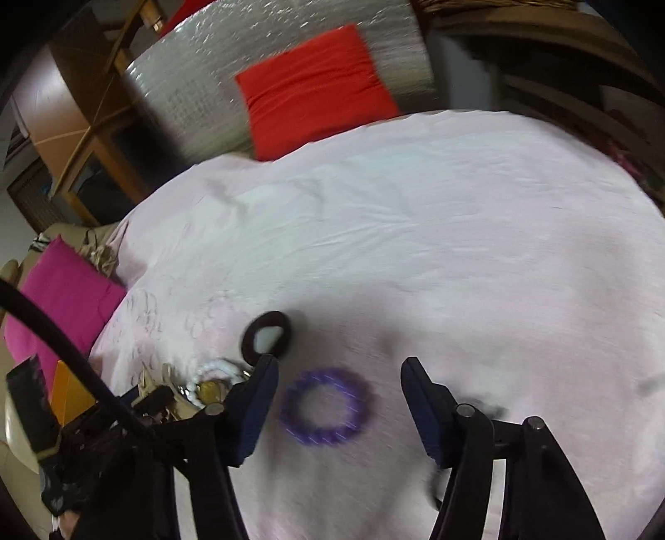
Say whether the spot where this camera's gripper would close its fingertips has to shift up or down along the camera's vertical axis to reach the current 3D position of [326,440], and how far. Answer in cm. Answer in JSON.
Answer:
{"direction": "down", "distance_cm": 5.2}

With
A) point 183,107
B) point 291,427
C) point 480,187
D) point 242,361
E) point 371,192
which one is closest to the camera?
point 291,427

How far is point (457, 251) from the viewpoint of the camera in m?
0.18

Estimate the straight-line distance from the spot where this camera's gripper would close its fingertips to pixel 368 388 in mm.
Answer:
36

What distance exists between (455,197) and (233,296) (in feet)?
0.79

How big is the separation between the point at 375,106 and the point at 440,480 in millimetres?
701

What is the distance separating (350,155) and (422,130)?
13.5 centimetres

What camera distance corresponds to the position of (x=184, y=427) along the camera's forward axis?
0.223 ft

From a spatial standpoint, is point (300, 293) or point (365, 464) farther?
point (300, 293)

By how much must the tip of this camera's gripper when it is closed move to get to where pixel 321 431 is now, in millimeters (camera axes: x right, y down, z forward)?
(-10, 48, 12)

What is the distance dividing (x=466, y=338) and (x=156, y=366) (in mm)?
319

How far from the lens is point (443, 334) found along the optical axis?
15.1 centimetres

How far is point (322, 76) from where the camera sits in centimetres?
49.5

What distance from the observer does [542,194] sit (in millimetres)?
183

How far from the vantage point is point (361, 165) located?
0.32 metres

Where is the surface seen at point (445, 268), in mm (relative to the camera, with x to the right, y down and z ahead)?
(81, -18, 176)

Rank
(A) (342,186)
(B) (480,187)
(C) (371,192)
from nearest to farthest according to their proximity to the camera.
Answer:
(B) (480,187) → (C) (371,192) → (A) (342,186)

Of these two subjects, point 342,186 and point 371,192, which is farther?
point 342,186

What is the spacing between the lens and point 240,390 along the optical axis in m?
0.09

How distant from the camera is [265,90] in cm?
54.5

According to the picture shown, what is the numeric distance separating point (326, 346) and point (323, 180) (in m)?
0.24

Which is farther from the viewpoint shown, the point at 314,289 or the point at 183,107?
the point at 183,107

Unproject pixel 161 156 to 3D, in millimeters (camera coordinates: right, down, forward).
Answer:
(-684, -534, 721)

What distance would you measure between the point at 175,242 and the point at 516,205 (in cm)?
56.0

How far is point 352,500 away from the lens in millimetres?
112

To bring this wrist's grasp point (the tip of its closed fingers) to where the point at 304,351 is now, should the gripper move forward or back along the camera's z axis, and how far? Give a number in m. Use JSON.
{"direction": "forward", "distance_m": 0.051}

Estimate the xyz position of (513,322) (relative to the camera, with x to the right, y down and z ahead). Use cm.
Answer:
(11.6, 1.9, 13.8)
